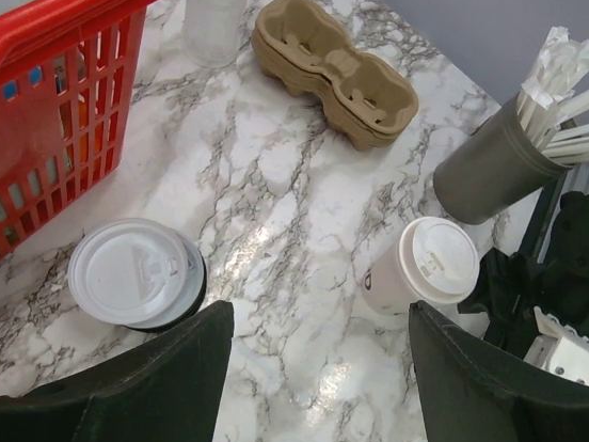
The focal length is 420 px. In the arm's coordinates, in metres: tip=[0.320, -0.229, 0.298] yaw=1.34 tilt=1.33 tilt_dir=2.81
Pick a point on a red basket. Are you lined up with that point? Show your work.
Red basket: pixel (64, 49)
Where the gripper would land if it went straight down: (216, 395)
Error right in the picture ≈ -0.120 m
Error up in the picture ≈ 0.135 m
Picture right, in the arm's axes = (cos(yaw), sin(yaw)) = (cos(1.34), sin(1.34)) = (0.229, 0.973)
Picture up, in the arm's axes = (-sin(yaw), cos(yaw)) = (-0.973, 0.229)
Move = error right · picture right + error up · picture up = -0.120 · (0.229, 0.973) + 0.135 · (-0.973, 0.229) = (-0.159, -0.086) m
Target = tip + move = (0.320, -0.229) + (-0.159, -0.086) = (0.161, -0.315) m
Length of the move = √((-0.159)² + (-0.086)²) = 0.181 m
Lined up (within 0.02 m)? 0.181 ≥ 0.02, so no
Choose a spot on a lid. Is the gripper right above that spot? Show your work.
Lid: pixel (128, 265)
Where the gripper would land if it went straight down: (216, 395)
Error right in the picture ≈ -0.091 m
Error up in the picture ≈ 0.098 m
Picture right, in the arm's axes = (cos(yaw), sin(yaw)) = (cos(1.34), sin(1.34)) = (0.229, 0.973)
Picture up, in the arm's axes = (-sin(yaw), cos(yaw)) = (-0.973, 0.229)
Move = error right · picture right + error up · picture up = -0.091 · (0.229, 0.973) + 0.098 · (-0.973, 0.229) = (-0.116, -0.066) m
Target = tip + move = (0.320, -0.229) + (-0.116, -0.066) = (0.204, -0.295) m
Length of the move = √((-0.116)² + (-0.066)²) = 0.133 m
Lined up (within 0.02 m)? 0.133 ≥ 0.02, so no
